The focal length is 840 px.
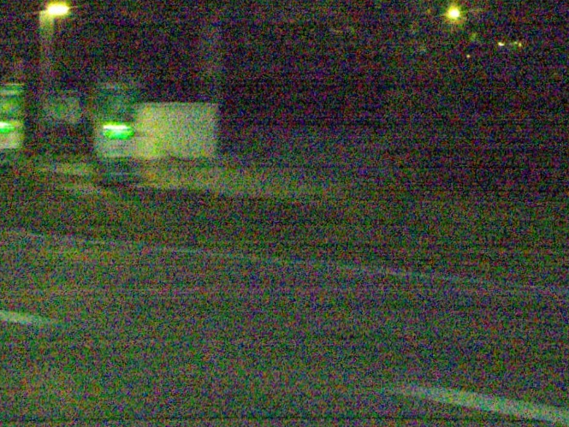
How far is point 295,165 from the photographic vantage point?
82.0ft

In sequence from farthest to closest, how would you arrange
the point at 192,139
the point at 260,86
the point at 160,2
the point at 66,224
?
the point at 260,86, the point at 160,2, the point at 192,139, the point at 66,224

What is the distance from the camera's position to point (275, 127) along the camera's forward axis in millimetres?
47786

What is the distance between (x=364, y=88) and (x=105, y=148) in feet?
95.8

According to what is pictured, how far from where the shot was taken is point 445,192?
13113 mm

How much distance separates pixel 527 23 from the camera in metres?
13.4

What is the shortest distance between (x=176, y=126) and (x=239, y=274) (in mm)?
19552

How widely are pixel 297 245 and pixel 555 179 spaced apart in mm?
4556

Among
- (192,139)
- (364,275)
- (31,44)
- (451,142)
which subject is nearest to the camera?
(364,275)

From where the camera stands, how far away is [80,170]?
70.5ft

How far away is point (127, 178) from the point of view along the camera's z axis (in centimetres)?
1679

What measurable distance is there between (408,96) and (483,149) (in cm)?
148

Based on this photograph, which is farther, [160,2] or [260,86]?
[260,86]

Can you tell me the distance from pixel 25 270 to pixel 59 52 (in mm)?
22780

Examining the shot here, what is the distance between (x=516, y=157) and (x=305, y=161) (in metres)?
14.7

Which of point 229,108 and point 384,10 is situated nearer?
point 384,10

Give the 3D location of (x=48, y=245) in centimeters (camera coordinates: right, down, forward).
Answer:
(-293, 37, 1048)

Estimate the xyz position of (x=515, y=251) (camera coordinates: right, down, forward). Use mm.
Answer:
(2740, 417, 10107)

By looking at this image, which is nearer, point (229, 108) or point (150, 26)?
point (150, 26)

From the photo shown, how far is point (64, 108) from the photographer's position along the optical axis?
31.7 m

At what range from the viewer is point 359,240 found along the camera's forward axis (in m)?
11.1

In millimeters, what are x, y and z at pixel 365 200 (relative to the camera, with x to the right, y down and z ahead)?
(1411, -227, 14633)

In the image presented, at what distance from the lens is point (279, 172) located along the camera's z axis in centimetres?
2190
